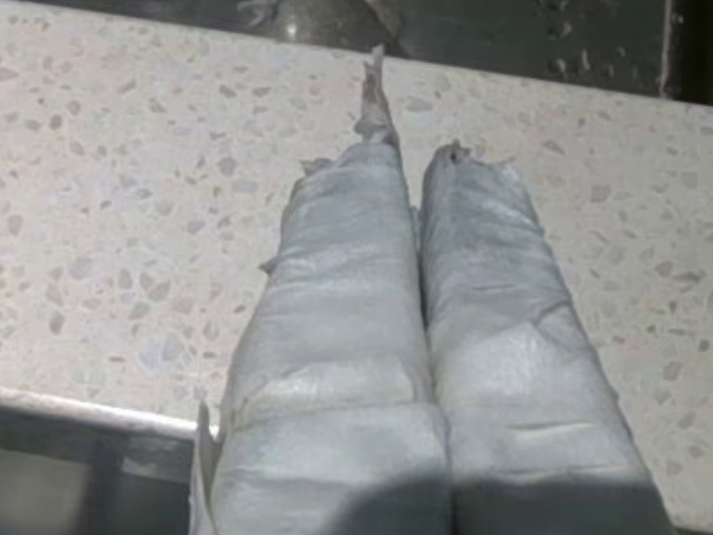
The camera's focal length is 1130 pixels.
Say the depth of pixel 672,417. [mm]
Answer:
approximately 235 mm
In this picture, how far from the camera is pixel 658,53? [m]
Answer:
approximately 0.527 m
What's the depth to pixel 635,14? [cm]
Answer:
approximately 53.5 cm
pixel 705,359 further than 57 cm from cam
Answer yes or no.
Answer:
no
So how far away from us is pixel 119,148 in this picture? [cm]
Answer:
approximately 25.4 cm
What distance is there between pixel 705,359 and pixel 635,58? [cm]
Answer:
approximately 31.1 cm
